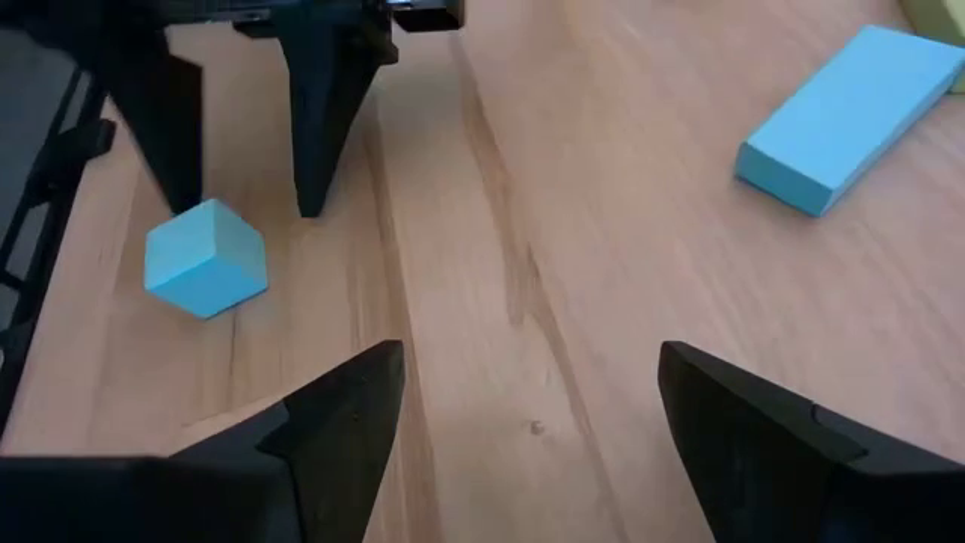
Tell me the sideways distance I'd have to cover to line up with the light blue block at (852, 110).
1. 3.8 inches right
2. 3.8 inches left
1
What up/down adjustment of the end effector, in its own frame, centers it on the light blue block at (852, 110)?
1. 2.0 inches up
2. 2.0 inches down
1
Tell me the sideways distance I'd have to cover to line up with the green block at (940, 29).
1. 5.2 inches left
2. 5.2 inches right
2
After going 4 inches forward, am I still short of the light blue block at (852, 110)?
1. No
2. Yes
1
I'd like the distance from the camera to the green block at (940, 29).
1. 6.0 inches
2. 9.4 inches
1
